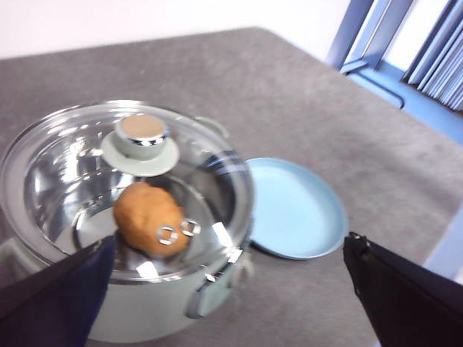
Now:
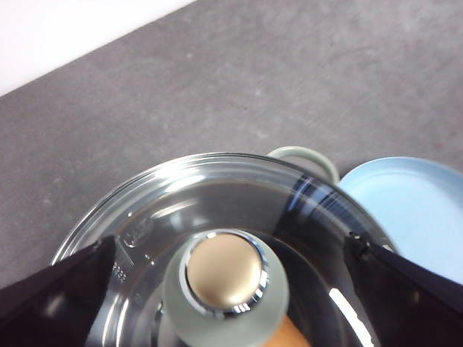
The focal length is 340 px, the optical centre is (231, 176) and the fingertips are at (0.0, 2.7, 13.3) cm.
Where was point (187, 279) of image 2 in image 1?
[120, 127]
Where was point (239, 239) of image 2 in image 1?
[153, 120]
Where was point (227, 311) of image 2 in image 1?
[137, 142]
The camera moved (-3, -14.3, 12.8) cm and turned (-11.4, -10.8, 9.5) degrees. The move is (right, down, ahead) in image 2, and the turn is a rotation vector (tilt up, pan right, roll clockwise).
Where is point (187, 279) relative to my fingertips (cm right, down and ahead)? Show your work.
In image 1: (120, 127)
Lens distortion: small
With the camera's turn undone = (120, 127) rotated by (11.4, 10.8, -9.5) degrees = (172, 73)
Shift in y = 73 - 279 = -206 px
Pixels from centre = 73 - 176 = -103 px
Depth = (focal length * move down - pixels from centre * move ahead) / shift = (340 * (-14.3) - (-103) * 12.8) / (-206) = (-4862 - (-1318.4)) / (-206) = -3543.6 / (-206) = 17.2 cm
Right of the camera = (x - centre x) * depth / focal length = (187 - 231) * 17.2 / 340 = -2.2 cm
Down from the camera = (y - centre y) * depth / focal length = (279 - 176) * 17.2 / 340 = 5.2 cm
Offset = (right, down, depth) - fingertips = (-2.2, 5.2, 17.2) - (0.0, 2.7, 13.3) = (-2.2, 2.5, 3.9) cm
Between the fingers? no
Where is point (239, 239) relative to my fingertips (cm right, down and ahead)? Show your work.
In image 1: (153, 120)
Lens distortion: small
With the camera's turn undone = (153, 120) rotated by (11.4, 10.8, -9.5) degrees = (202, 59)
Shift in y = 59 - 239 = -180 px
Pixels from centre = 59 - 176 = -117 px
Depth = (focal length * move down - pixels from centre * move ahead) / shift = (340 * (-14.3) - (-117) * 12.8) / (-180) = (-4862 - (-1497.6)) / (-180) = -3364.4 / (-180) = 18.7 cm
Right of the camera = (x - centre x) * depth / focal length = (239 - 231) * 18.7 / 340 = 0.4 cm
Down from the camera = (y - centre y) * depth / focal length = (239 - 176) * 18.7 / 340 = 3.5 cm
Offset = (right, down, depth) - fingertips = (0.4, 3.5, 18.7) - (0.0, 2.7, 13.3) = (0.4, 0.8, 5.4) cm
Between the fingers? no
